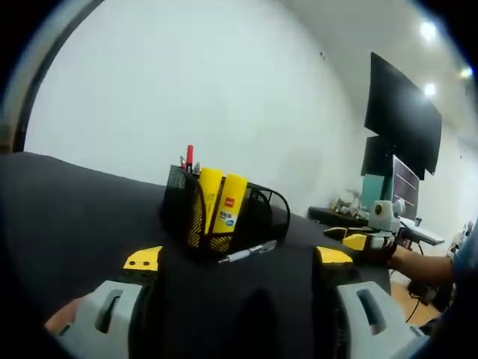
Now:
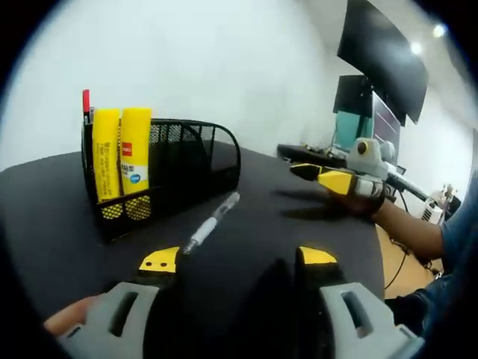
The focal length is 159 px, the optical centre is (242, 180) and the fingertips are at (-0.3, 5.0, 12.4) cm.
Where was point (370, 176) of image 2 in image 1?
[384, 232]
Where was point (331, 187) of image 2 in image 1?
[350, 246]
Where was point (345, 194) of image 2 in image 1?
[361, 249]
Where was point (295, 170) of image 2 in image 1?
[327, 234]
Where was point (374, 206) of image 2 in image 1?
[388, 255]
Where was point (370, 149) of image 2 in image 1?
[385, 209]
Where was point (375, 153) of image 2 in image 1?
[388, 212]
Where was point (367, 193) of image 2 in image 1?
[379, 246]
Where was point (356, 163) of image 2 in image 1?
[374, 222]
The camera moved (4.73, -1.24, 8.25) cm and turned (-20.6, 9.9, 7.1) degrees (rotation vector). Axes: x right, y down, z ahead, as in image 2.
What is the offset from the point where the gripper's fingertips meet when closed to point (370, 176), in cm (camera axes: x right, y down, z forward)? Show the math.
Match in image 1: (384, 232)
Lens distortion: too large to triangulate
Depth by eye ≈ 19.0 cm
Right of the camera ≈ 20.3 cm
Down from the camera ≈ -0.7 cm
Offset = (right, down, depth) − fingertips = (20.3, -0.7, 19.0) − (-0.3, 5.0, 12.4) = (20.6, -5.7, 6.6) cm
Would the fingertips close on that exact spot? no
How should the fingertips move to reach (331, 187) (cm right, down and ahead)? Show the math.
Match in image 1: (350, 246)
Lens distortion: too large to triangulate
Depth by eye ≈ 16.5 cm
Right of the camera ≈ 10.5 cm
Down from the camera ≈ 0.8 cm
Offset = (right, down, depth) − fingertips = (10.5, 0.8, 16.5) − (-0.3, 5.0, 12.4) = (10.8, -4.2, 4.1) cm
Would the fingertips close on that exact spot? no
